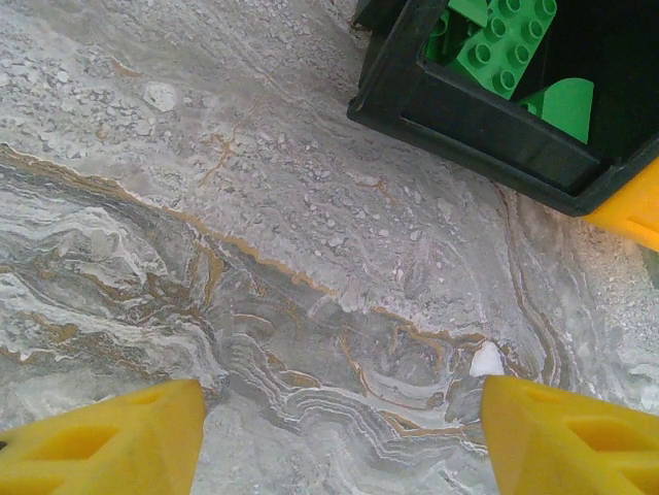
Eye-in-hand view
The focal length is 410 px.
How should I move, left or right, to get my gripper in line with the black bin at [484, 134]?
Right
End effector frame, image vertical: up or down toward the black bin at [484, 134]?
Up
What's the approach-axis offset to the black bin at [484, 134] from the fingertips?
87 mm
